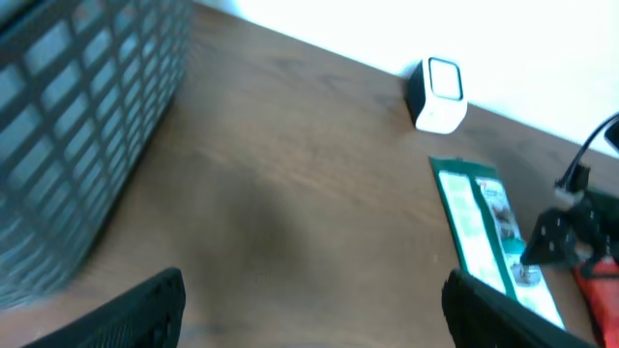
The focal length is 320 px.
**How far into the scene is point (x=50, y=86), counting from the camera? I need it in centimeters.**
16

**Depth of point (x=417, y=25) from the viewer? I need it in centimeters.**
58

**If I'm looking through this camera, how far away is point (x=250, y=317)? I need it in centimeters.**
32

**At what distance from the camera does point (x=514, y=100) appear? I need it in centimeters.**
67

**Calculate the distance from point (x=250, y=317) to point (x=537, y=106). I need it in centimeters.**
72

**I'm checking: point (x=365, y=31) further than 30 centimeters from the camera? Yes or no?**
Yes.

